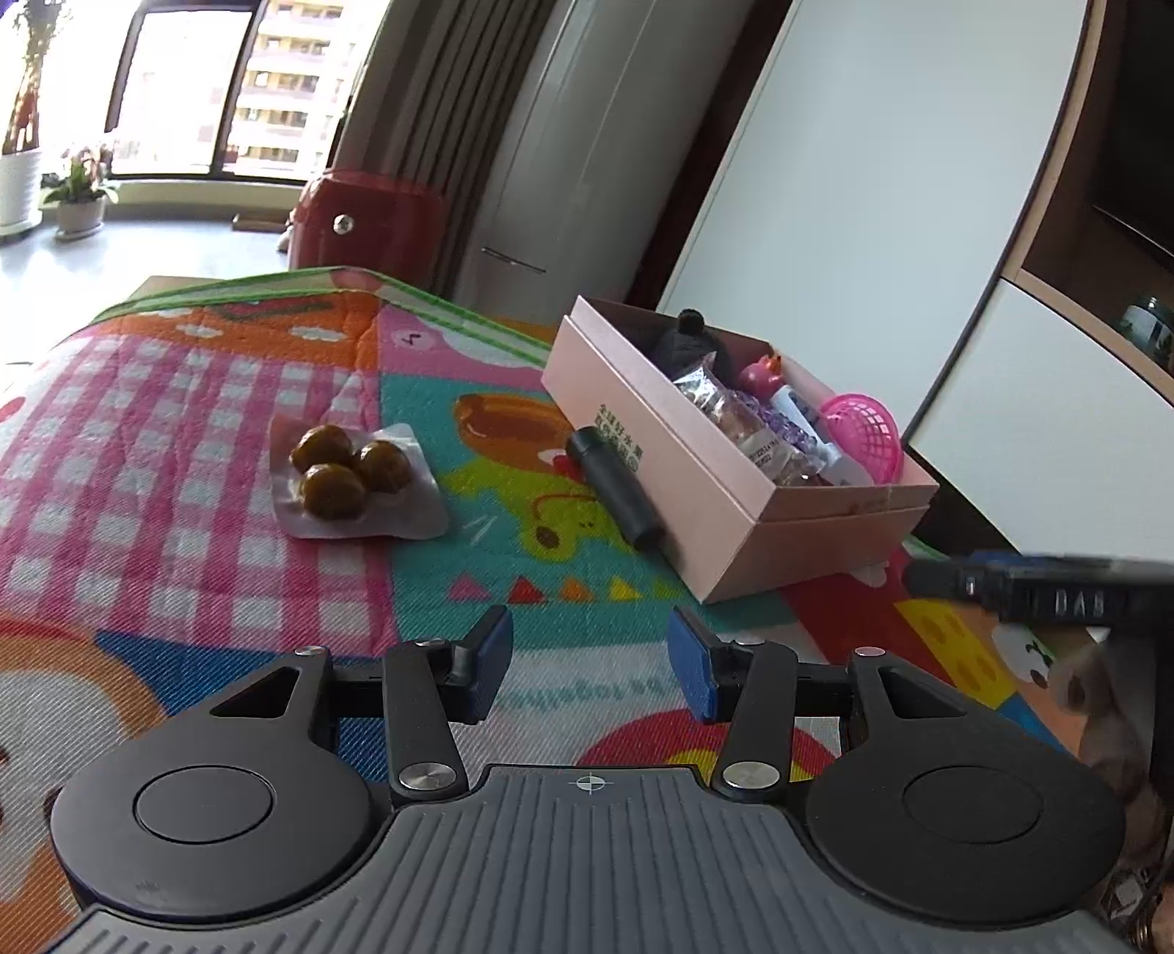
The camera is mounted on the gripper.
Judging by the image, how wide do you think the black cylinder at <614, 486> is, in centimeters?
2.2 cm

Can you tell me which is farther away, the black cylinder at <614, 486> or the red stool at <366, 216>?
The red stool

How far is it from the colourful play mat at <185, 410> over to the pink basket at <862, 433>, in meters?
0.407 m

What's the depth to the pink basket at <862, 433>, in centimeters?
34.8 cm

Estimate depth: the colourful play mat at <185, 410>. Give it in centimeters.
21.4 cm

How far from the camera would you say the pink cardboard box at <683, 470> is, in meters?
0.257 m

